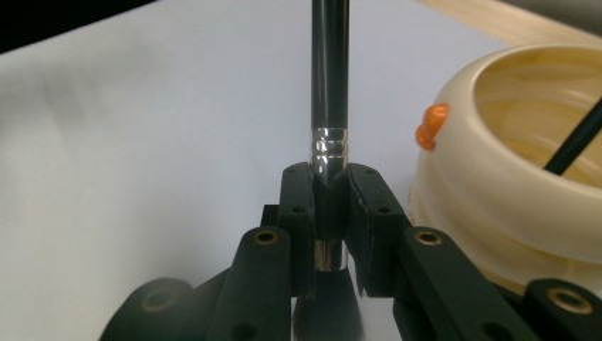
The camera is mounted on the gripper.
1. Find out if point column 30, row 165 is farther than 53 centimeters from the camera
No
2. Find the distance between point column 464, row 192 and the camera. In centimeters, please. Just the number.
12.1
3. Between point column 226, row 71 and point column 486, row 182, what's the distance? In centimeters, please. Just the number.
28.0
